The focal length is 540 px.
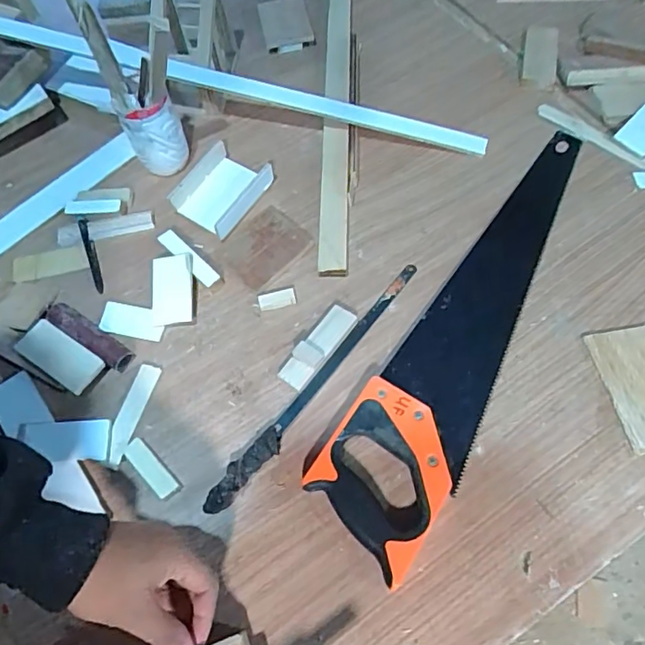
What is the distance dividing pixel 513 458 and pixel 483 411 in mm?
49

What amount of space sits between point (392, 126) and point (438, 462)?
398 millimetres

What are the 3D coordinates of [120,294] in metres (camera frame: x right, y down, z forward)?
(-0.221, -0.030, 0.589)

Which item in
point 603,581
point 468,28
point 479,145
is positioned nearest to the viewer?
point 479,145

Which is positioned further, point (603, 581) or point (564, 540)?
point (603, 581)

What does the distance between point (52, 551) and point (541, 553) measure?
37.8 cm

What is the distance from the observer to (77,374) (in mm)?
526

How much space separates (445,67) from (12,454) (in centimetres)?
65.6

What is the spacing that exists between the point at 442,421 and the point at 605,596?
35.19 inches

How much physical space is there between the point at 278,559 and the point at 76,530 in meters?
0.180

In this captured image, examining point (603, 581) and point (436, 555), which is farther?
point (603, 581)

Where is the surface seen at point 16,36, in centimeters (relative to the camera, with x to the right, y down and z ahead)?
(-36.7, -34.3, 64.8)

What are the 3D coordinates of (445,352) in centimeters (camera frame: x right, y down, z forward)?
(12.0, 2.9, 52.8)

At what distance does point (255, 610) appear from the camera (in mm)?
451

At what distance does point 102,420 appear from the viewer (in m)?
0.521

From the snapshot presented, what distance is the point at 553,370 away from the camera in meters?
0.527

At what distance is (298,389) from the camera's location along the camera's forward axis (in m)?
0.523

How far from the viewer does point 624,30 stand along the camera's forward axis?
710mm

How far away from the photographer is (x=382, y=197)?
2.054ft

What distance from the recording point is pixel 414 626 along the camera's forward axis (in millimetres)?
437

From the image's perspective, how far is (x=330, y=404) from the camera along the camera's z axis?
522mm

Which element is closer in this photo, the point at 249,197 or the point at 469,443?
the point at 469,443

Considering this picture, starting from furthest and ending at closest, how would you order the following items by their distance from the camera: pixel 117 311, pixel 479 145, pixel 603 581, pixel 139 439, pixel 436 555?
pixel 603 581, pixel 479 145, pixel 117 311, pixel 139 439, pixel 436 555
